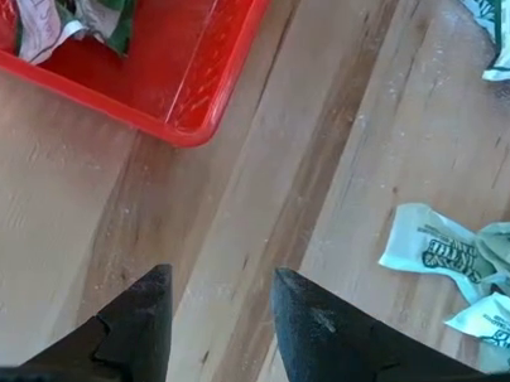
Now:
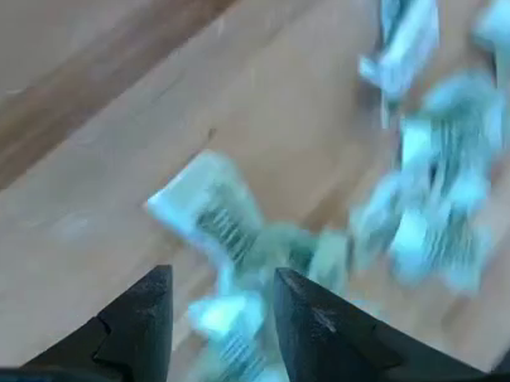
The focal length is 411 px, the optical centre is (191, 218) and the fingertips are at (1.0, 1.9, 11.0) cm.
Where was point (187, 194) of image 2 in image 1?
[404, 244]
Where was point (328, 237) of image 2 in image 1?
out of view
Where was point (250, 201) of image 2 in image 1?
[453, 223]
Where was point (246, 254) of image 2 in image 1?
[473, 263]
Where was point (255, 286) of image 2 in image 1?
[492, 288]
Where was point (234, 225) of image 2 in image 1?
[450, 246]
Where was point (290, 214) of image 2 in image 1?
[492, 214]
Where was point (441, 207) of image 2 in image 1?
out of view
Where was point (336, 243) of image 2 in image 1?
out of view
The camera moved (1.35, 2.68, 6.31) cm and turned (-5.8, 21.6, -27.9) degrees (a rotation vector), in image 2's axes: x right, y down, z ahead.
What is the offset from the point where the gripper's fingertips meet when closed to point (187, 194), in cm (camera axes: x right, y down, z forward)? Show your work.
In image 1: (404, 244)
Lens distortion: small
Without the rotation = (404, 244) rotated by (5.8, -21.6, 27.9) degrees = (214, 254)
Disparity in y = 254 − 194 = 60 px
Pixels from centre = 254 − 218 = 36 px
Depth = (focal length × move down − pixels from centre × move ahead) / disparity = (411 × 2.68 − 36 × 6.31) / 60 = (1101.48 − 227.16) / 60 = 874.32 / 60 = 14.6 cm
Right of the camera = (x − centre x) × depth / focal length = (187 − 191) × 14.6 / 411 = -0.1 cm
Down from the camera = (y − centre y) × depth / focal length = (194 − 218) × 14.6 / 411 = -0.9 cm
Offset = (right, down, depth) − fingertips = (-0.1, -0.9, 14.6) − (1.0, 1.9, 11.0) = (-1.1, -2.8, 3.6) cm
Between the fingers? no
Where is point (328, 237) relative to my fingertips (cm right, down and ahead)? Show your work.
In image 1: out of view, so can't triangulate
Estimated depth ≈ 17.5 cm
Right of the camera = (x − centre x) × depth / focal length = (328 − 191) × 17.5 / 411 = 5.8 cm
Down from the camera = (y − centre y) × depth / focal length = (237 − 218) × 17.5 / 411 = 0.8 cm
Offset = (right, down, depth) − fingertips = (5.8, 0.8, 17.5) − (1.0, 1.9, 11.0) = (4.8, -1.1, 6.5) cm
Between the fingers? no
